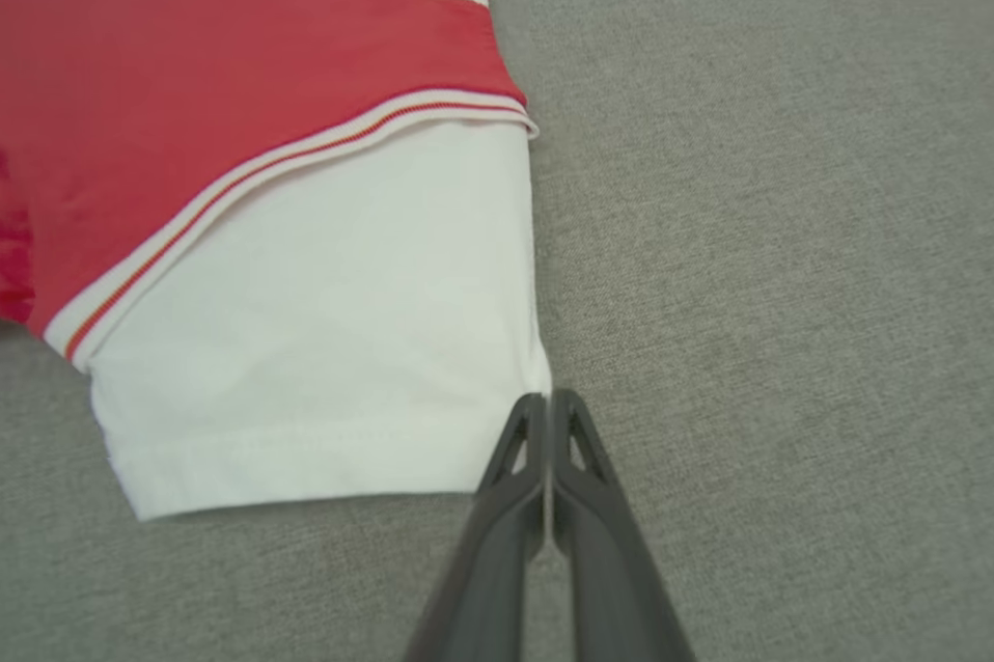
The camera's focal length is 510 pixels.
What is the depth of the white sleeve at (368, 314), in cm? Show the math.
Actual span ≈ 12.0 cm
Edges: (105, 341), (534, 298)
Apparent span = sqrt((534 - 105)^2 + (341 - 298)^2) = 431 px
Distance = focal length * actual span / apparent span = 510 * 12.0 / 431 = 14.2 cm
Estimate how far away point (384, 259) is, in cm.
14.4
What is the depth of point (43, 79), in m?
0.168
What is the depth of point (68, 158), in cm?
15.7
